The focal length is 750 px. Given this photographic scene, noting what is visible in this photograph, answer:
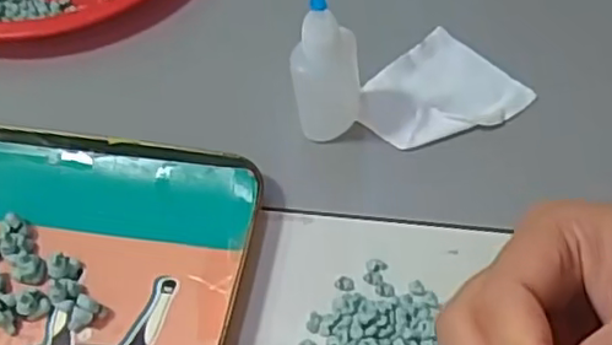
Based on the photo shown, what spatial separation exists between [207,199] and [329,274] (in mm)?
62

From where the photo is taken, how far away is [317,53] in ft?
1.007

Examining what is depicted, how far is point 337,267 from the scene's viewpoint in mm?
314

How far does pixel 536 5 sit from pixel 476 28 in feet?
0.221

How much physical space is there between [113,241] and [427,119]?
0.149 m

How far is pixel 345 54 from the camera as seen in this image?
31.8cm

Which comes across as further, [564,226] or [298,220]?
[298,220]

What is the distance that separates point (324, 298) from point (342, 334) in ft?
0.063

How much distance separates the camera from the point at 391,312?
0.298m

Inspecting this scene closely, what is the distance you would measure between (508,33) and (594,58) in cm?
11.2

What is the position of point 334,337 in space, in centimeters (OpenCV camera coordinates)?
(1.1, 6.4, 29.6)

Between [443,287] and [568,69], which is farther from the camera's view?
[568,69]

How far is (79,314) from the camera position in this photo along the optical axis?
0.302 m

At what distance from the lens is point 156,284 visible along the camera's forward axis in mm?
316

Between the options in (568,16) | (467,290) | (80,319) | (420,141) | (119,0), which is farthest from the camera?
(568,16)

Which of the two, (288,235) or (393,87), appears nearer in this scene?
(288,235)

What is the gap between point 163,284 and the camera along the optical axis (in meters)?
0.316

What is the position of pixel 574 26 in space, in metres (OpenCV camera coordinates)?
(0.294, -0.160, 0.802)

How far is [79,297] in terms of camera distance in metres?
0.306

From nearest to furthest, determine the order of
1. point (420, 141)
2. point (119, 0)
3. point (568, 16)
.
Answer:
1. point (420, 141)
2. point (119, 0)
3. point (568, 16)

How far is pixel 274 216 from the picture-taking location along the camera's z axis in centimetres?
33.2

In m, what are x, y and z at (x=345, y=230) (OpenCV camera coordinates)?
(0.017, 0.025, 0.326)

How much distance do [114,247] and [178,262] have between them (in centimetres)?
2.9
